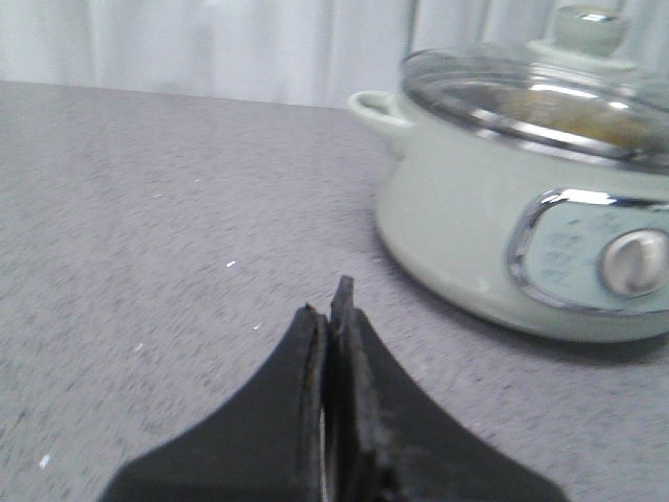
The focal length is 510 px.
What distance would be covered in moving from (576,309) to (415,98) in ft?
0.53

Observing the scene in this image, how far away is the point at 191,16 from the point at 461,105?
1.637 feet

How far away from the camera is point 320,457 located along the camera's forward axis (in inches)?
3.17

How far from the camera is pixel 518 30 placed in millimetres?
725

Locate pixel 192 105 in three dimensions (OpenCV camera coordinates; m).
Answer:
(-0.193, -0.166, 0.697)

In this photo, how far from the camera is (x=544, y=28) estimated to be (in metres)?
0.73

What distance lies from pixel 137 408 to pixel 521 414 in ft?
0.67

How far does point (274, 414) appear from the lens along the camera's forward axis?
7.4 centimetres

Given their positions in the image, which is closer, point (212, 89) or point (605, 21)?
point (605, 21)

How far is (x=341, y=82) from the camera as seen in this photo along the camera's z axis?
73.4 cm

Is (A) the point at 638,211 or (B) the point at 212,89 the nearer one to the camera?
(A) the point at 638,211

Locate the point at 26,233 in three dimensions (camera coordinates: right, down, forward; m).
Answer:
(-0.234, 0.004, 0.391)

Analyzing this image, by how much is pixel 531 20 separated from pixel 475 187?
21.01 inches

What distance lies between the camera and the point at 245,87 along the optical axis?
0.73 meters

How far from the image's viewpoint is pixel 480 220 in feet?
1.00

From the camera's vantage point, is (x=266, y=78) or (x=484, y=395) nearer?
(x=484, y=395)

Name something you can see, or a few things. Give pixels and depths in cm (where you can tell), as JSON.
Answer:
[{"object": "pot", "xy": [469, 241], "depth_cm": 31.2}, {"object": "glass lid", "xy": [532, 95]}, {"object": "white knob", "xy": [586, 25], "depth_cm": 32.4}]

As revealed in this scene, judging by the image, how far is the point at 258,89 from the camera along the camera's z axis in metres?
0.73
